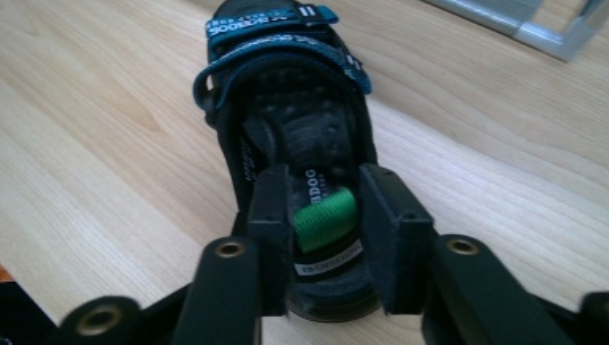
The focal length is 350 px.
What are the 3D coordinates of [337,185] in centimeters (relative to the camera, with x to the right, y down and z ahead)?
(1.6, 0.7, 17.2)

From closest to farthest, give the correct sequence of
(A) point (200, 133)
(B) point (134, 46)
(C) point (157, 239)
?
(C) point (157, 239) → (A) point (200, 133) → (B) point (134, 46)

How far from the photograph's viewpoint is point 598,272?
0.175m

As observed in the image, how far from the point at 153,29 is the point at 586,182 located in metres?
0.295

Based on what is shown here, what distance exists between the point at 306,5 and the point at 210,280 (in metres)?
0.154

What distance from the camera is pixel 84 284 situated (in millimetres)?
194

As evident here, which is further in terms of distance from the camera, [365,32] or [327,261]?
[365,32]

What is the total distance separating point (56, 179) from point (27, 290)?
6.8 cm

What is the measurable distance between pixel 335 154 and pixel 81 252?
160 mm

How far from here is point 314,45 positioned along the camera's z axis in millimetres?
129

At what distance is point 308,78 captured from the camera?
193 mm

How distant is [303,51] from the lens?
5.07 inches

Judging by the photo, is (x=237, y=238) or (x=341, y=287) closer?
(x=237, y=238)

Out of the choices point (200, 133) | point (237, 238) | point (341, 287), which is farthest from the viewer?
point (200, 133)

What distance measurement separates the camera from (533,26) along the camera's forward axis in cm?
21.3

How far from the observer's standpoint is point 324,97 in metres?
0.192

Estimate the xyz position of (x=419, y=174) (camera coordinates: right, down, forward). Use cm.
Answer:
(6.6, 0.1, 19.9)

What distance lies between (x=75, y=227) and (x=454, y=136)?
234mm

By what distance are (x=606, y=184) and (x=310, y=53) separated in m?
0.179

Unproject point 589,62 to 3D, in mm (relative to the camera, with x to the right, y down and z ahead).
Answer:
(174, -67, 212)

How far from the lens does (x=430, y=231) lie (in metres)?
0.072

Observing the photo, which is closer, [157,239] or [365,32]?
[157,239]

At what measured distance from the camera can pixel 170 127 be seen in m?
0.223
